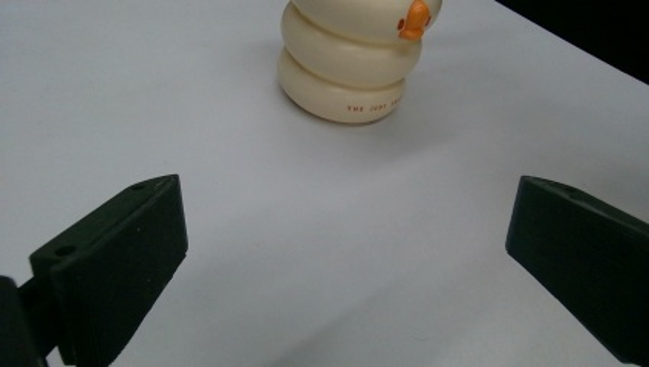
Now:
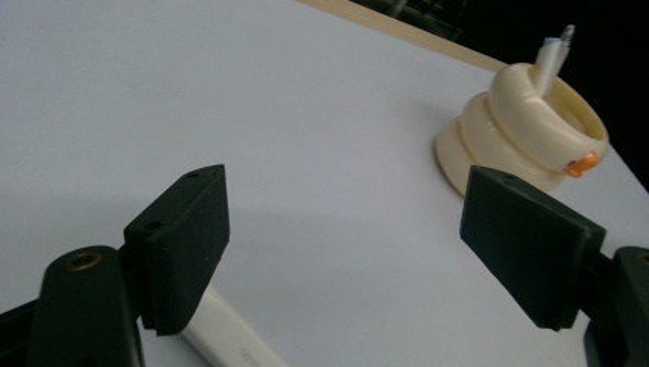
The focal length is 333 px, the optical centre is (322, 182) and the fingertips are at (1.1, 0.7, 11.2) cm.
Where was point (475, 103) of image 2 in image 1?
[288, 19]
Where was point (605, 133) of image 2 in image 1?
out of view
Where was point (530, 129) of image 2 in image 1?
[350, 12]
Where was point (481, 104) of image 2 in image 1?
[295, 16]
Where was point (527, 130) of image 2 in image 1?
[348, 15]
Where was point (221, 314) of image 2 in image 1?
out of view
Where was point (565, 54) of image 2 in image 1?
out of view
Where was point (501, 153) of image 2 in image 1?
[339, 54]
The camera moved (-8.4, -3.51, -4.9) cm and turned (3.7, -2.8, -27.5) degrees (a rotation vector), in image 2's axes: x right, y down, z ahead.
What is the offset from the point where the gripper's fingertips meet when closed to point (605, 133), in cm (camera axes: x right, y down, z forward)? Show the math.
In image 1: out of view, so can't triangulate
Estimated depth: about 25.4 cm
Right of the camera: about 21.9 cm
Down from the camera: about -3.8 cm
Offset = (right, down, depth) - fingertips = (21.9, -3.8, 25.4) - (1.1, 0.7, 11.2) = (20.8, -4.5, 14.2) cm
Between the fingers? no
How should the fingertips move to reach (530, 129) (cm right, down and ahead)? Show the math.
In image 1: (350, 12)
Lens distortion: small
Without the rotation = (350, 12) rotated by (-3.7, 2.8, 27.5) degrees = (434, 71)
Shift in x = 434 - 530 = -96 px
Pixels from centre = 434 - 322 = 112 px
Depth = (focal length * move right - pixels from centre * move ahead) / shift = (333 * (-8.4) - 112 * (-4.9)) / (-96) = (-2797.2 - (-548.8)) / (-96) = -2248.4 / (-96) = 23.4 cm
Right of the camera: about 14.8 cm
Down from the camera: about -3.8 cm
Offset = (right, down, depth) - fingertips = (14.8, -3.8, 23.4) - (1.1, 0.7, 11.2) = (13.7, -4.5, 12.2) cm
Between the fingers? no
